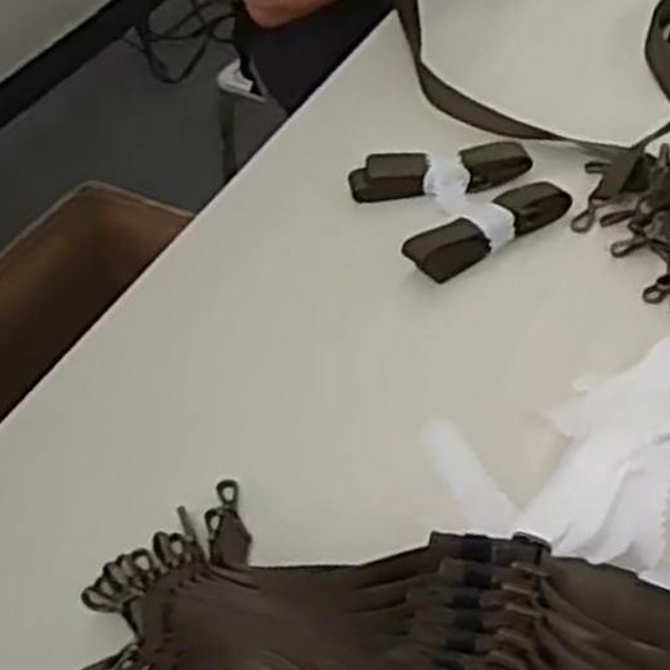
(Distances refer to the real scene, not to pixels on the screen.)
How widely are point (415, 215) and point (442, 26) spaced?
1.321 ft

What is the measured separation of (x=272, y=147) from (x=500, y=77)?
0.301m

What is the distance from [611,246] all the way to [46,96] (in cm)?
200.2

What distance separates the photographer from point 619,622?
2.363ft

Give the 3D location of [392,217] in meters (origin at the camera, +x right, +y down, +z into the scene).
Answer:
(0.062, -0.126, 1.087)

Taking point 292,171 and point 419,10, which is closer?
point 292,171

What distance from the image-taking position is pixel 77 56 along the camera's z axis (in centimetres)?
264.3

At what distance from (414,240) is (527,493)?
1.000 ft

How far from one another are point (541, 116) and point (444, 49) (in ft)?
0.607

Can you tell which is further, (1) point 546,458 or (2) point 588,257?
(2) point 588,257

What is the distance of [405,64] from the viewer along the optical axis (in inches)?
51.25

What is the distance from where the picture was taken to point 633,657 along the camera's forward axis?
0.704 meters

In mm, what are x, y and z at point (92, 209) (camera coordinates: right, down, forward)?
(-315, -162, 1312)

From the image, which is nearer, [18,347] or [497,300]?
[497,300]

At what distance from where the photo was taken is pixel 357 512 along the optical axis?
83.2 cm

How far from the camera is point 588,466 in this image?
33.02 inches

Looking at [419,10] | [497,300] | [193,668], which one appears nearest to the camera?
[193,668]

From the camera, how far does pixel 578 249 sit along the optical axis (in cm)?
104.7

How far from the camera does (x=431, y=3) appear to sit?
1.410 meters

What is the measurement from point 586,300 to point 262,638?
1.609 ft

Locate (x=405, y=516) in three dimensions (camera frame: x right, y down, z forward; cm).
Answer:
(5.8, 14.9, 82.4)

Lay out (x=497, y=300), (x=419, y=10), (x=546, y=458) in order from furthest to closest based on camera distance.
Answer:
(x=419, y=10), (x=497, y=300), (x=546, y=458)

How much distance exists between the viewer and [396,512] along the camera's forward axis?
82.8 cm
